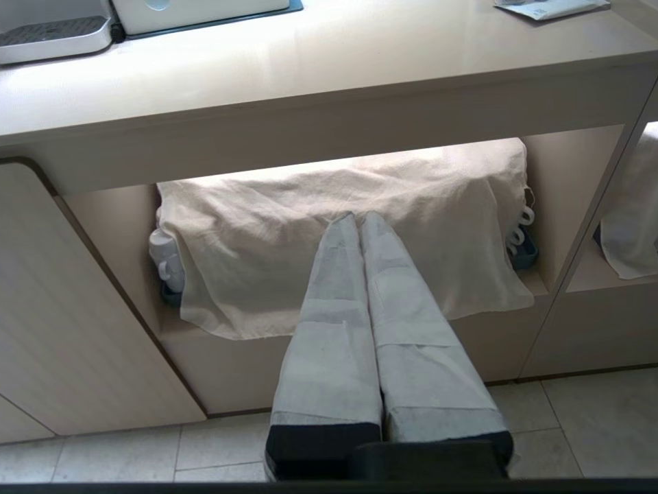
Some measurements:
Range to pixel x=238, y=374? Around 1008 millimetres.
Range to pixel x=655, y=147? Around 827 millimetres.
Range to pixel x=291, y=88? Around 546 millimetres.
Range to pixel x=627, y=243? Around 908 millimetres.
